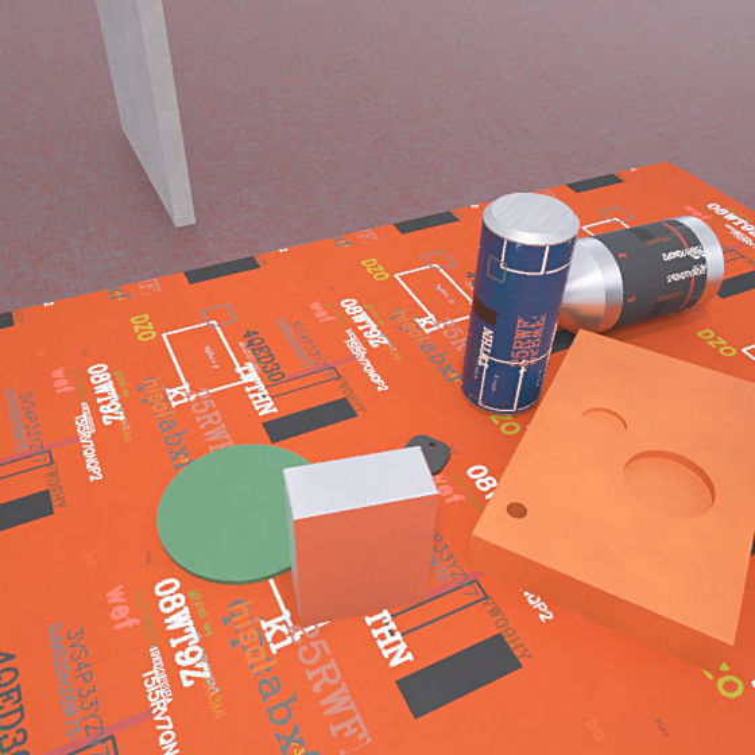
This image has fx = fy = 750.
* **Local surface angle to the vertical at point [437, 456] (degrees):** 89
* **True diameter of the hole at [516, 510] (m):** 0.011
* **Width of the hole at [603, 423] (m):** 0.026
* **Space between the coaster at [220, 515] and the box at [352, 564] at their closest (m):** 0.005
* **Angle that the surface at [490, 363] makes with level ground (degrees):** 90
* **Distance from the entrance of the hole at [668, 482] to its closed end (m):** 0.006
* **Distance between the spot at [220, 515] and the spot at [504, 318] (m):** 0.194
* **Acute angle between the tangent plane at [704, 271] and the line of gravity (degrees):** 25
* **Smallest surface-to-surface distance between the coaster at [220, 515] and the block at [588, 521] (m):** 0.078
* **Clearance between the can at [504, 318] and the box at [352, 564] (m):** 0.120
